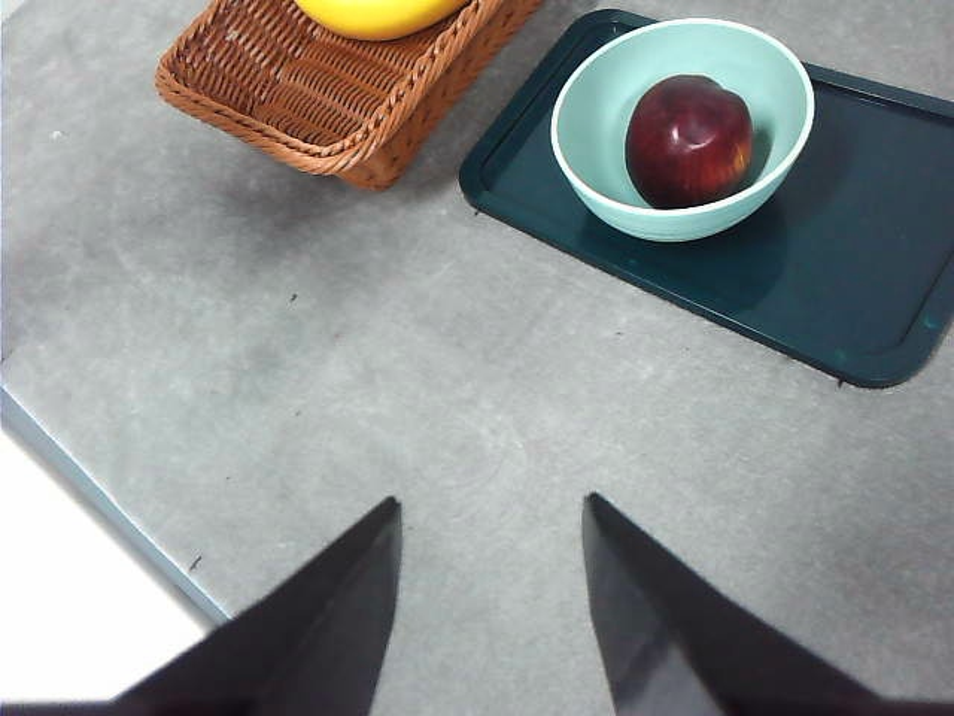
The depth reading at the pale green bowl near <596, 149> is 36 centimetres.
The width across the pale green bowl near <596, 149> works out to 12 centimetres.
